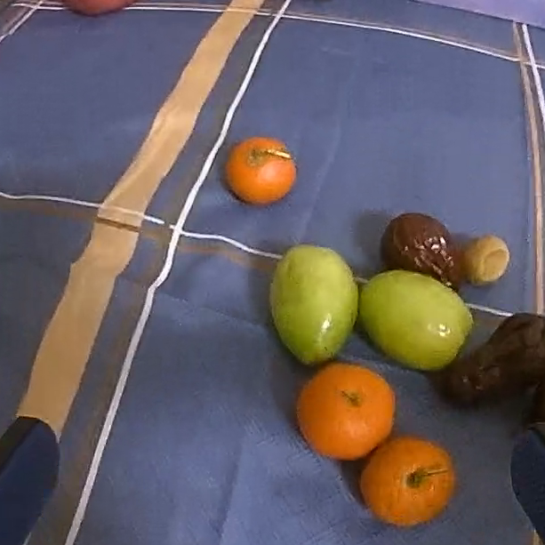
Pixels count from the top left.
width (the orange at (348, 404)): 4 centimeters.
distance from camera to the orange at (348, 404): 20 centimeters.
